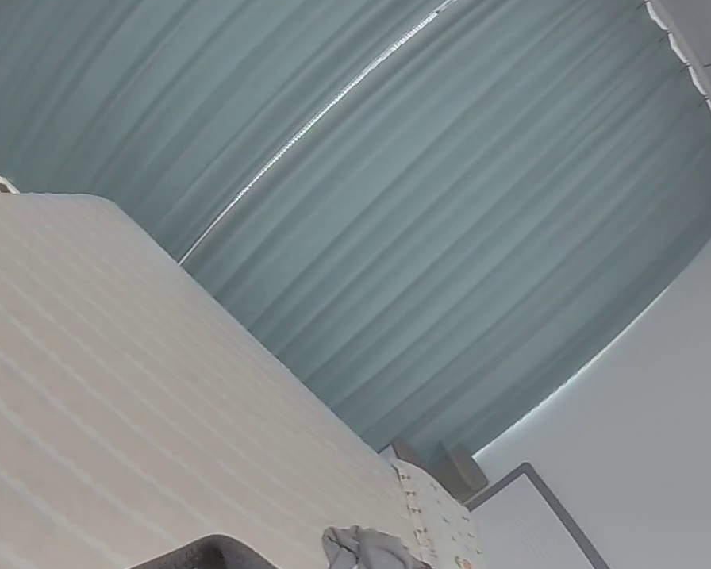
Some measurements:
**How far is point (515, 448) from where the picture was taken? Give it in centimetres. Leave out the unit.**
186.1

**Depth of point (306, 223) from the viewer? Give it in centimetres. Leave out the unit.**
175.4

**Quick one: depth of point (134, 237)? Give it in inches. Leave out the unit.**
48.3

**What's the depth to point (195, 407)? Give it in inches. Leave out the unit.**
29.2

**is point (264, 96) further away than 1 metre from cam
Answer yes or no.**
Yes

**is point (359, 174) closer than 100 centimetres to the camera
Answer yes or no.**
No

